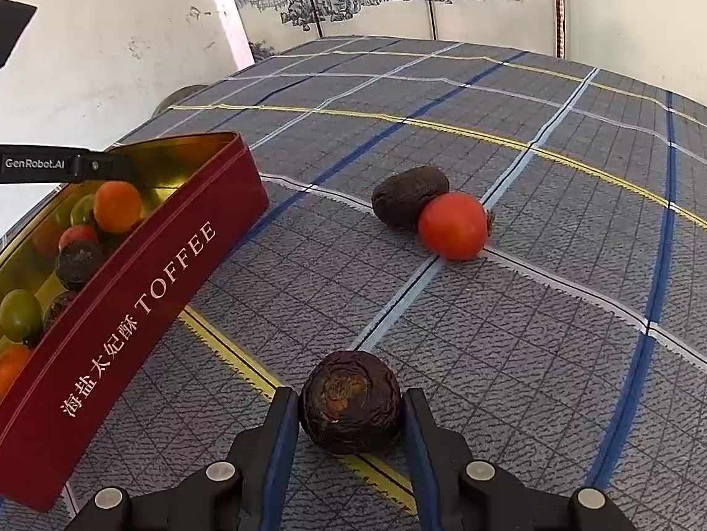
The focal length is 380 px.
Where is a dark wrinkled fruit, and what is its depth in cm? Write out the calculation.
Position in the image: (351, 402)
Opposite edges: (351, 350), (351, 454)
Span in pixels = 454 − 350 = 104 px
True span ≈ 3.2 cm
Distance from the camera = focal length × true span ÷ span in pixels = 380 × 3.2 ÷ 104 = 11.7 cm
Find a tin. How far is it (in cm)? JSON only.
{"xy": [135, 303], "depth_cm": 15.6}
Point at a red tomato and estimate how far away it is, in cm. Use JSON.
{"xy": [453, 225], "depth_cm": 15.3}
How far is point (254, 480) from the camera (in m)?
0.07
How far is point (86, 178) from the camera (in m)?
0.18
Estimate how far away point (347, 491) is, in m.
0.11
